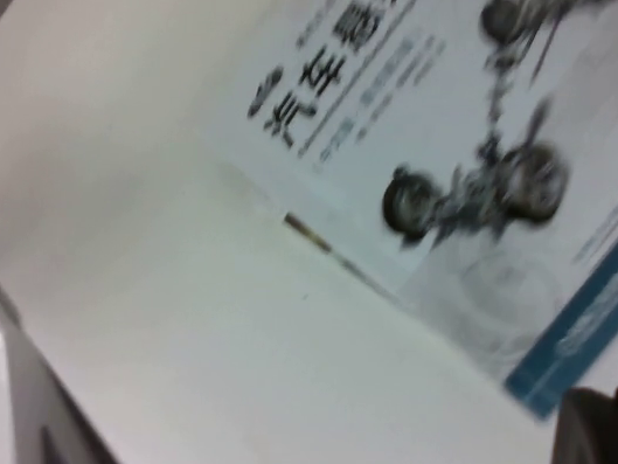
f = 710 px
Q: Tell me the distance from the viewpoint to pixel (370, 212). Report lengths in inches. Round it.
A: Pixel (370, 212) sits about 12 inches away.
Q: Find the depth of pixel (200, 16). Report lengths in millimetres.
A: 418 millimetres or so.
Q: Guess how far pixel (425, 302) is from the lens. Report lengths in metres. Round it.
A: Approximately 0.29 metres.
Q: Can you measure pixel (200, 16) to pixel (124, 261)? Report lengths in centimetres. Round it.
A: Best guess: 15 centimetres.
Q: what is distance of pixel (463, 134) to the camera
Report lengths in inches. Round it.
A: Close to 12 inches.
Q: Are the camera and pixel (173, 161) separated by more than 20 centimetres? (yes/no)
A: Yes.
